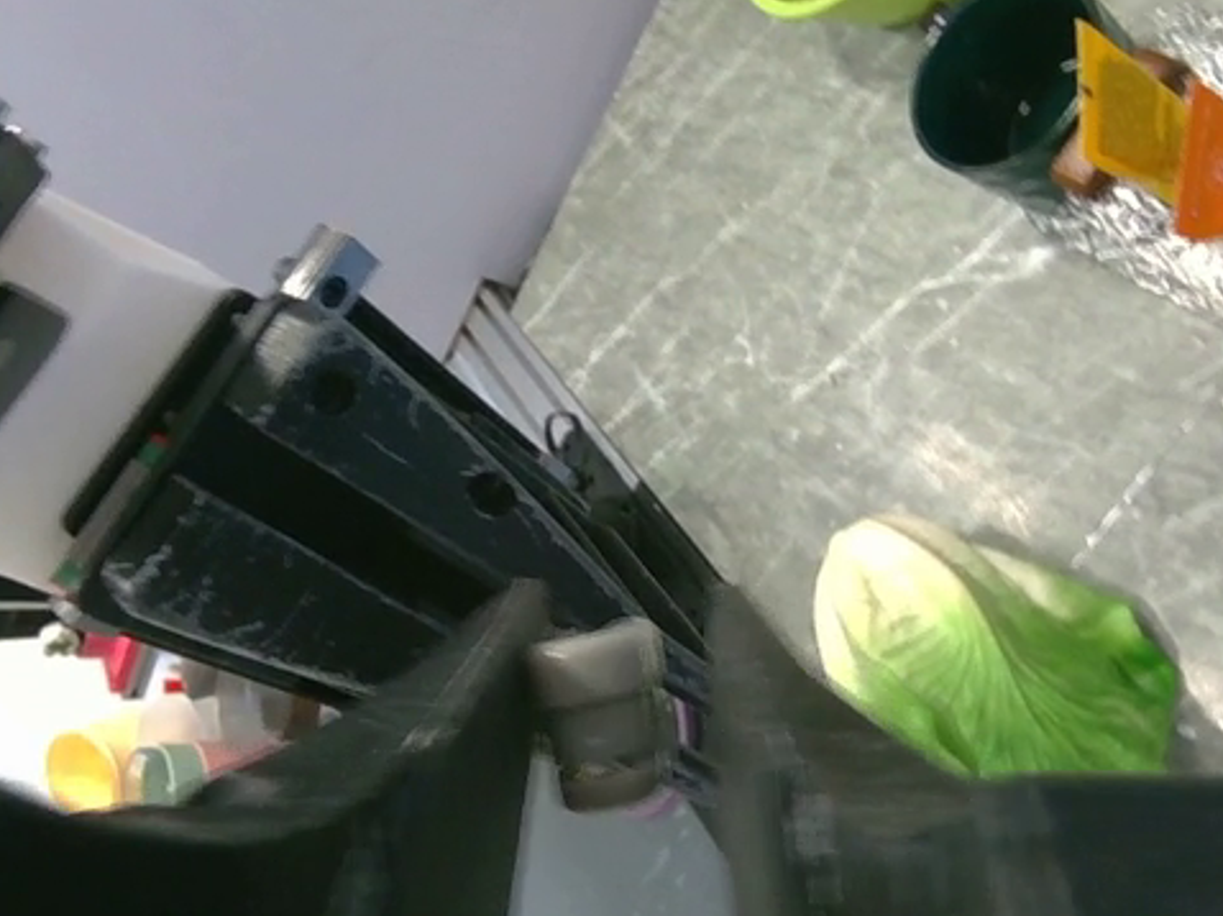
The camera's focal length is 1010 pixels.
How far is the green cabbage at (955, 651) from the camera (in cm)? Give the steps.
Real size ~ 16.5 cm
Edges: (815, 600), (1172, 732)
Size in pixels = sqrt((1172 - 815)**2 + (732 - 600)**2) = 381 px
Depth = focal length * real size / size in pixels = 1010 * 16.5 / 381 = 43.7 cm
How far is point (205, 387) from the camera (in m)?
0.16
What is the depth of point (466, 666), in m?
0.11
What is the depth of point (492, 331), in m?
0.86
